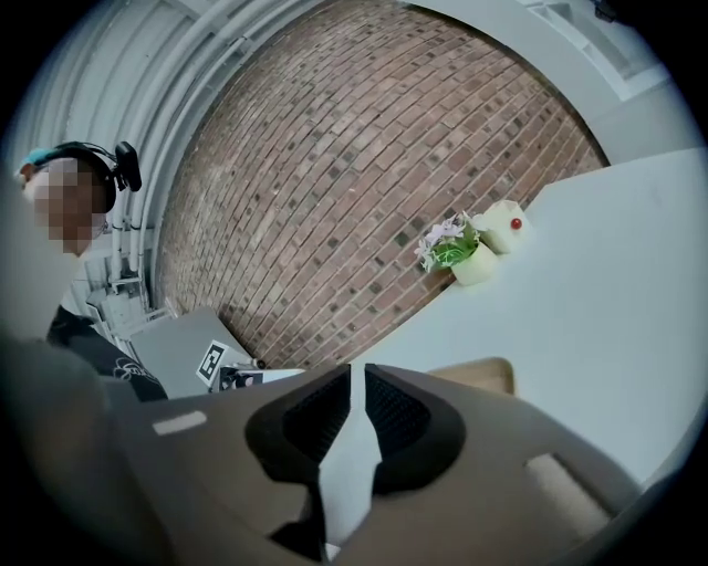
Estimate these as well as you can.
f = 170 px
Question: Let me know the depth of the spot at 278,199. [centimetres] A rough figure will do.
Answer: Around 60 cm

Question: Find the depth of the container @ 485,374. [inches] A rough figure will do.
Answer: Around 7 in

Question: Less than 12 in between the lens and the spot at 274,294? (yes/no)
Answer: No

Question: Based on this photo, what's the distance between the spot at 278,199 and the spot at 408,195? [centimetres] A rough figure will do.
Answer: Around 50 cm

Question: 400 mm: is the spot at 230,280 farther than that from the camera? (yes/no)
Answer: Yes

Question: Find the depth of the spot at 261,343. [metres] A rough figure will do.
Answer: Around 0.83 m

